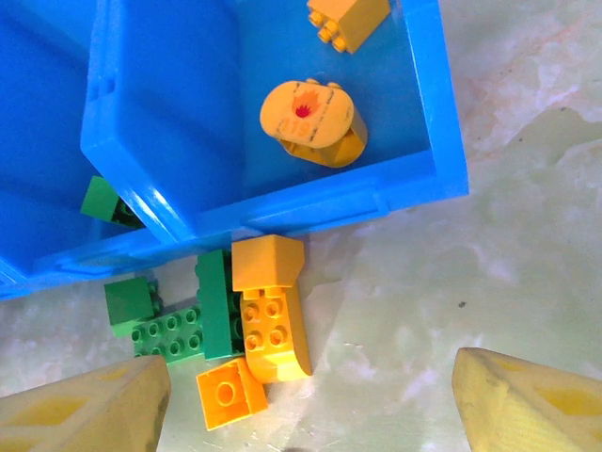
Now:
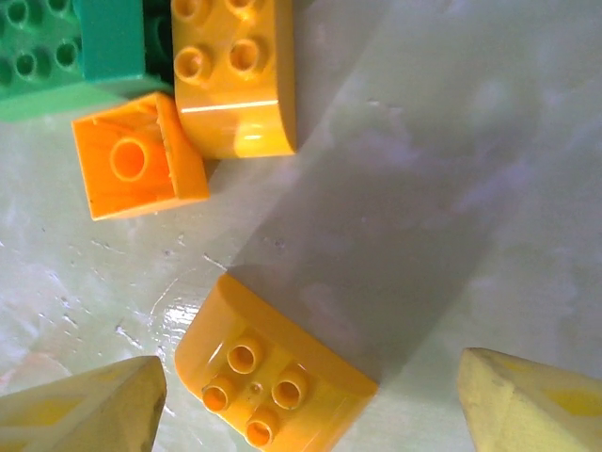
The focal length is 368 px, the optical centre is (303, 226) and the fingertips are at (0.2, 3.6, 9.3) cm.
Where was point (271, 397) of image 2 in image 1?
out of view
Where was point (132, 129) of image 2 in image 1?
[225, 377]
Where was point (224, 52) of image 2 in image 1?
[267, 336]
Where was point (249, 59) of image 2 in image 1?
[279, 338]
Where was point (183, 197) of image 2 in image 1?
[254, 412]
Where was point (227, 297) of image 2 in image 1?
out of view
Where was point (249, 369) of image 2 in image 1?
out of view
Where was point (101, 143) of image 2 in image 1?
[211, 386]
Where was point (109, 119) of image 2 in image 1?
[214, 373]
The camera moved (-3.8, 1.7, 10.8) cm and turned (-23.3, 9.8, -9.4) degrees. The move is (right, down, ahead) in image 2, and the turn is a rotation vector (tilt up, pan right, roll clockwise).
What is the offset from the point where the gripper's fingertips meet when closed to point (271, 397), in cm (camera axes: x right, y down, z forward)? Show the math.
Same point in image 1: out of view, so can't triangulate
Depth by eye ≈ 10.6 cm
Right of the camera = (x − centre x) × depth / focal length = (271 − 303) × 10.6 / 368 = -0.9 cm
Down from the camera = (y − centre y) × depth / focal length = (397 − 226) × 10.6 / 368 = 4.9 cm
Offset = (right, down, depth) − fingertips = (-0.9, 4.9, 10.6) − (0.2, 3.6, 9.3) = (-1.1, 1.3, 1.3) cm
If I closed now, would that point be between the fingertips? maybe
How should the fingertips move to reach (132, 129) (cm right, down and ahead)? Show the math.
Same point in image 1: (225, 377)
Lens distortion: small
With the camera's turn undone = (225, 377) rotated by (23.3, -9.8, 9.4) degrees = (152, 204)
Shift in y = 204 − 129 = 75 px
Pixels from centre = 204 − 226 = -22 px
Depth = (focal length × move down − pixels from centre × move ahead) / shift = (368 × 1.7 − (-22) × 10.8) / 75 = (625.6 − (-237.6)) / 75 = 863.2 / 75 = 11.5 cm
Right of the camera = (x − centre x) × depth / focal length = (132 − 303) × 11.5 / 368 = -5.3 cm
Down from the camera = (y − centre y) × depth / focal length = (129 − 226) × 11.5 / 368 = -3.0 cm
Offset = (right, down, depth) − fingertips = (-5.3, -3.0, 11.5) − (0.2, 3.6, 9.3) = (-5.5, -6.6, 2.2) cm
If I closed now, would that point be between the fingertips? no
